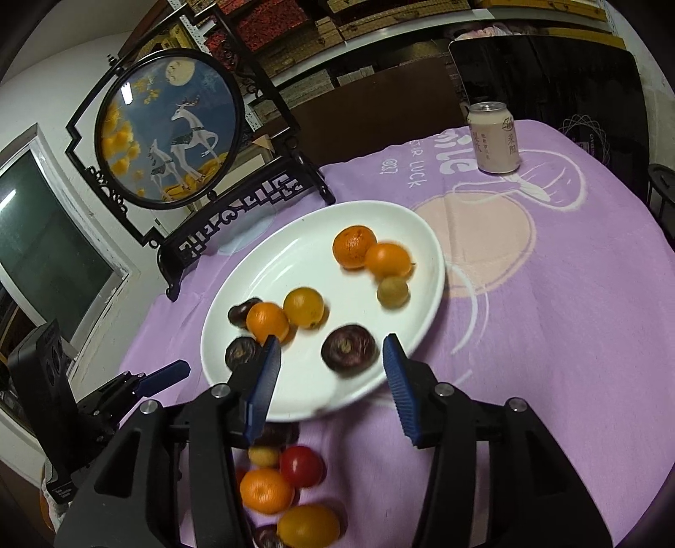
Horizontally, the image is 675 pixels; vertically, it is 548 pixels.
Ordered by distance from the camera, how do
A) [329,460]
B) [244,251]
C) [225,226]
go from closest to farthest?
[329,460]
[244,251]
[225,226]

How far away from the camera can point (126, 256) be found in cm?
103.3

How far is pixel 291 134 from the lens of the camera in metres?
0.394

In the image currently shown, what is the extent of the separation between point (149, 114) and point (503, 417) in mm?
550

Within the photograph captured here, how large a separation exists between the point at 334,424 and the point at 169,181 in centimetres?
47.1

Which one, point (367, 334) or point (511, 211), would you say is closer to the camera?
point (367, 334)

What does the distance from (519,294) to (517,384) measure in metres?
0.072

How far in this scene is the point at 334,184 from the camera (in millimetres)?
452

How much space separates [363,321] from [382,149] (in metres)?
0.964

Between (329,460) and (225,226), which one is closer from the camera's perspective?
(329,460)

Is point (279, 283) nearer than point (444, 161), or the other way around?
point (279, 283)

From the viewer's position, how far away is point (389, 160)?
0.436 m

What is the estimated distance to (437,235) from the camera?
0.819 ft

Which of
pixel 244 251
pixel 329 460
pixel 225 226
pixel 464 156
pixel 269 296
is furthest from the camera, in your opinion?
pixel 225 226

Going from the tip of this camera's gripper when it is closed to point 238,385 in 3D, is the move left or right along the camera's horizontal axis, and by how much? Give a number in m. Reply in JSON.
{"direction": "left", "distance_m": 0.034}

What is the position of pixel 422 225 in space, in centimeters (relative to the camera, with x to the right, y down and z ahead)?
(8.0, -4.6, 22.5)

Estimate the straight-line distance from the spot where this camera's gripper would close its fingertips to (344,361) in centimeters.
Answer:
5.1

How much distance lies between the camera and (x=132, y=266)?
3.517ft

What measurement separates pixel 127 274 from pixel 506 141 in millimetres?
1593

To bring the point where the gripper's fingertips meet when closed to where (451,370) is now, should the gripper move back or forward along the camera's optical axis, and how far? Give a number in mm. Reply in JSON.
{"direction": "forward", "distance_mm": 28}

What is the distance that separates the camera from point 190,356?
294 millimetres

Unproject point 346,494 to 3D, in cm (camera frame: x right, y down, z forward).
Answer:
(0.8, 14.3, 12.4)

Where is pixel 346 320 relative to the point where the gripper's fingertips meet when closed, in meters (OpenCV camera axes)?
(0.010, 0.003, 0.095)

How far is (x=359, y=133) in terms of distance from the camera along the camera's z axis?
96.0cm

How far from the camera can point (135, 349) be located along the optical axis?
15.63 inches

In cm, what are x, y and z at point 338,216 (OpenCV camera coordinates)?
(0.5, -7.3, 31.6)

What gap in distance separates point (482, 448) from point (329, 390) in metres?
0.116
